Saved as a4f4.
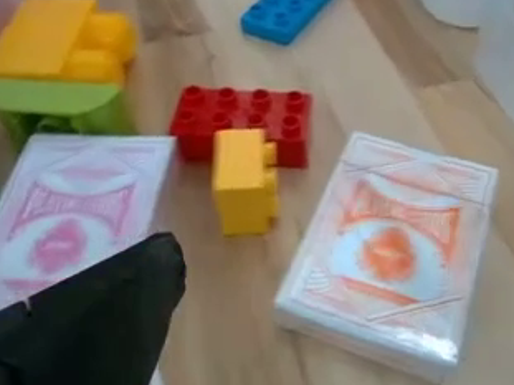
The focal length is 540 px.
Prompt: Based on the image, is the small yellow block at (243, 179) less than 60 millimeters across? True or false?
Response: True.

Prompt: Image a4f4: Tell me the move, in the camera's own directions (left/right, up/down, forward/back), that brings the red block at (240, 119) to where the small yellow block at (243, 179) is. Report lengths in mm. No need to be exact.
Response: Right 7 millimeters / down 27 millimeters / back 38 millimeters.

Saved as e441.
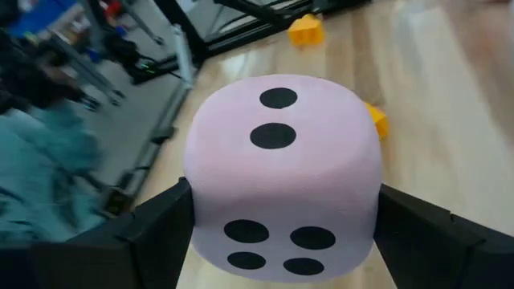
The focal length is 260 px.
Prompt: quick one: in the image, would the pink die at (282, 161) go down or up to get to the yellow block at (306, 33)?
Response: Up.

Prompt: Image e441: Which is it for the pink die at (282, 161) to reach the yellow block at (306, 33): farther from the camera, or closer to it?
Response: Farther.

